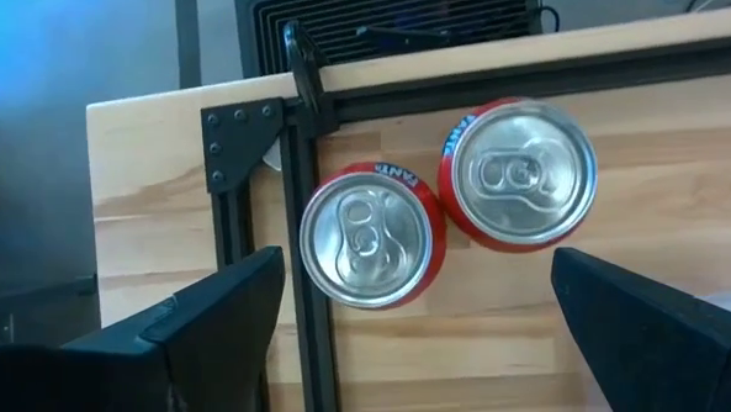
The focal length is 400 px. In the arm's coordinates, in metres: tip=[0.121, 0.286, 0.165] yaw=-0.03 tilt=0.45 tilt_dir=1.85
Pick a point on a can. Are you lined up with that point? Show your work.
Can: at (374, 222)
Going straight down, the gripper lands at: (428, 252)
Gap right in the picture: about -0.021 m
Gap up in the picture: about 0.011 m
Picture right, in the arm's axes = (cos(yaw), sin(yaw)) = (cos(-0.03), sin(-0.03)) = (1.000, -0.030)
Picture up, in the arm's axes = (-sin(yaw), cos(yaw)) = (0.030, 1.000)
Move = gap right * picture right + gap up * picture up = -0.021 * (1.000, -0.030) + 0.011 * (0.030, 1.000) = (-0.021, 0.012) m
Target = tip + move = (0.121, 0.286) + (-0.021, 0.012) = (0.100, 0.298) m
Distance to move = sqrt((-0.021)^2 + 0.012^2) = 0.024 m
Lined up (within 0.02 m)? 0.024 >= 0.02, so no
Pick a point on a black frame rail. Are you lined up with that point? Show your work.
Black frame rail: at (242, 126)
Going straight down, the gripper lands at: (428, 252)
Gap right in the picture: about -0.129 m
Gap up in the picture: about 0.078 m
Picture right, in the arm's axes = (cos(yaw), sin(yaw)) = (cos(-0.03), sin(-0.03)) = (1.000, -0.030)
Picture up, in the arm's axes = (-sin(yaw), cos(yaw)) = (0.030, 1.000)
Move = gap right * picture right + gap up * picture up = -0.129 * (1.000, -0.030) + 0.078 * (0.030, 1.000) = (-0.127, 0.082) m
Target = tip + move = (0.121, 0.286) + (-0.127, 0.082) = (-0.006, 0.368) m
Distance to move = sqrt((-0.127)^2 + 0.082^2) = 0.151 m
Lined up (within 0.02 m)? 0.151 >= 0.02, so no
